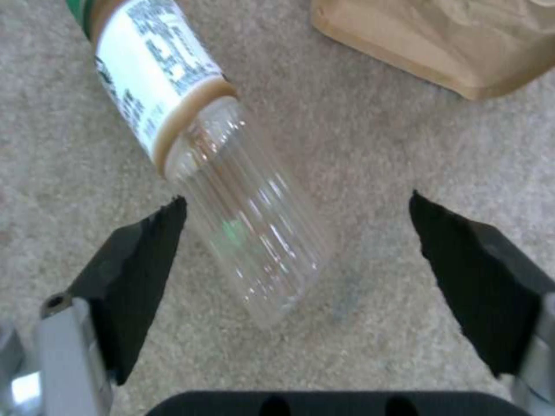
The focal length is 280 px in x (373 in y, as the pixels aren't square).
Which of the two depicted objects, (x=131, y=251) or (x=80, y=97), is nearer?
(x=131, y=251)

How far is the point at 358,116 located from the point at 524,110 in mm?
129

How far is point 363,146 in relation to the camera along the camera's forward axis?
190mm

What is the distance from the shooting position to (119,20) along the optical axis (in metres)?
0.12

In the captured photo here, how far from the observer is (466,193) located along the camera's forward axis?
7.65 inches

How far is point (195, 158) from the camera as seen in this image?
124mm

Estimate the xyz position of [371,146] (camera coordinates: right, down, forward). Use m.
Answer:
(0.063, -0.032, 0.190)

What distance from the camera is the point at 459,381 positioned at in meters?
0.18

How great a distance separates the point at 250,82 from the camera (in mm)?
186

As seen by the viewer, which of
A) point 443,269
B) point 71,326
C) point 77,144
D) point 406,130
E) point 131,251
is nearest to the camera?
point 71,326

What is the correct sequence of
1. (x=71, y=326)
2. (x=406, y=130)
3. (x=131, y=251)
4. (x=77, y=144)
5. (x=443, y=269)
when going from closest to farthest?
(x=71, y=326) → (x=131, y=251) → (x=443, y=269) → (x=77, y=144) → (x=406, y=130)

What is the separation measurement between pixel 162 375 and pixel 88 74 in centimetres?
14.4

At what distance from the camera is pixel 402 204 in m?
0.19

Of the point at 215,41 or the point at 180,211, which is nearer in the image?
the point at 180,211

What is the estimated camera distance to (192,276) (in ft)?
0.54

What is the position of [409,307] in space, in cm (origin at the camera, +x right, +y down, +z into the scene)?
(8.4, 4.8, 18.0)

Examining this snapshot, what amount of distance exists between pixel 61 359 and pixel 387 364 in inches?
6.66

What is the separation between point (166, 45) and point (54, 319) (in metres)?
0.09

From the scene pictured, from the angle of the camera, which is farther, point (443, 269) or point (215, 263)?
point (215, 263)

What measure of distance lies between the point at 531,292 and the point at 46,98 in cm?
23.4

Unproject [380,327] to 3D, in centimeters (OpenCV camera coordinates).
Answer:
(6.4, 5.6, 17.6)

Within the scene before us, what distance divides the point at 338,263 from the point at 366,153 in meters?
0.06

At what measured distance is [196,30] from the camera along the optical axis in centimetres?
18.6
